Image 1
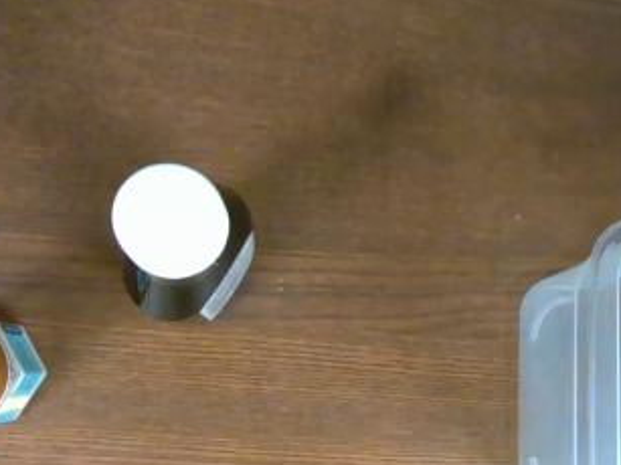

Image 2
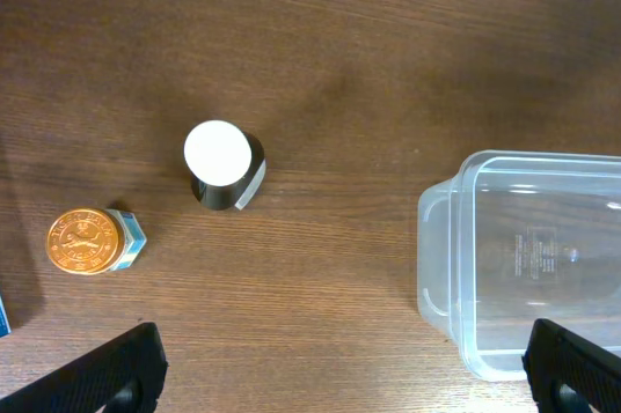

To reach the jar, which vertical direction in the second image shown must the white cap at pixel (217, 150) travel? down
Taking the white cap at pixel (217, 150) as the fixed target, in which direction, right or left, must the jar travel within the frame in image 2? right
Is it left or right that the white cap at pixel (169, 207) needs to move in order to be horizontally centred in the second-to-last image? right
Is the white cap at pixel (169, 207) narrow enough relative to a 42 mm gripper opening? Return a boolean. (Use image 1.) True
